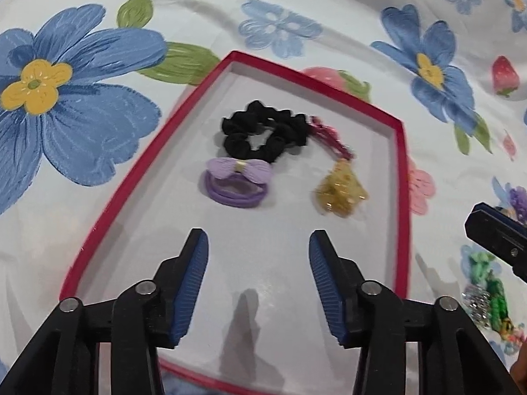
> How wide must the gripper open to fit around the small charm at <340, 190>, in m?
0.037 m.
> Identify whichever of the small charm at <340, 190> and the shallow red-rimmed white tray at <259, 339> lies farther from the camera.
The small charm.
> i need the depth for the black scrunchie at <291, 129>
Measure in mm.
232 mm.
